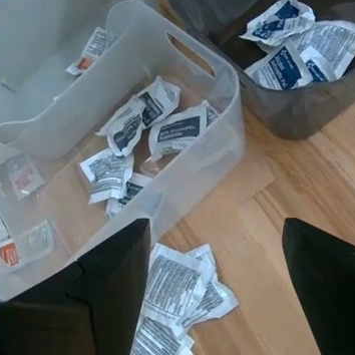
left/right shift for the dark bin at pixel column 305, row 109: Right by 0.06 m.
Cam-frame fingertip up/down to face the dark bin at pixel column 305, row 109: Up.
